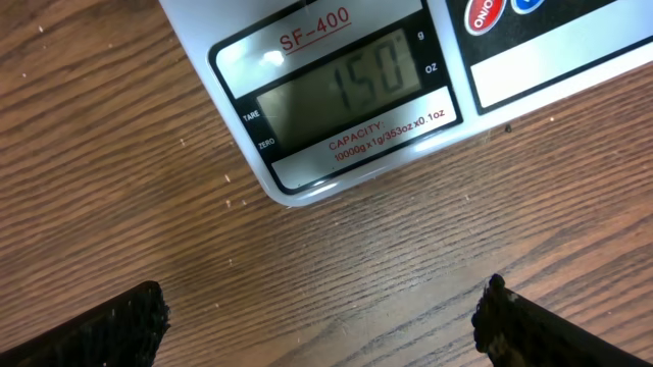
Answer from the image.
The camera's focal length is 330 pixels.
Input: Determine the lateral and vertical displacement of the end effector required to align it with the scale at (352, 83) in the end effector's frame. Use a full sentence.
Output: To center the scale at (352, 83) on the tool axis, the gripper moves 0.9 cm right and 5.4 cm up.
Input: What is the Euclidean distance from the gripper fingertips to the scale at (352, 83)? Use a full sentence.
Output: The distance from the fingertips to the scale at (352, 83) is 6.9 cm.
